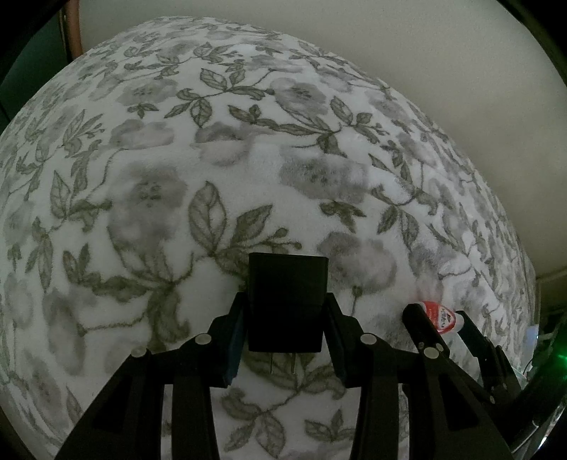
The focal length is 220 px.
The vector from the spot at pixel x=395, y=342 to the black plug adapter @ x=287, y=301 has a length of 4.0 inches.
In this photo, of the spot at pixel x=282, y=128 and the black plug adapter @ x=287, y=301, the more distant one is the spot at pixel x=282, y=128.
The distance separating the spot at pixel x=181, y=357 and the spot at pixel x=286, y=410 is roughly 3.5 inches.
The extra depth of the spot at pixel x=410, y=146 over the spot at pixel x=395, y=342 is 3.0 inches.
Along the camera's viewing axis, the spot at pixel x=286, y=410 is 4.3 inches out.
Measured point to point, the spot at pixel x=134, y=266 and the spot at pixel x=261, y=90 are 7.9 inches apart.
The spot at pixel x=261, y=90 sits 7.2 inches from the camera.
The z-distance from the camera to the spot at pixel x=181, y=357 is 2.5 inches.
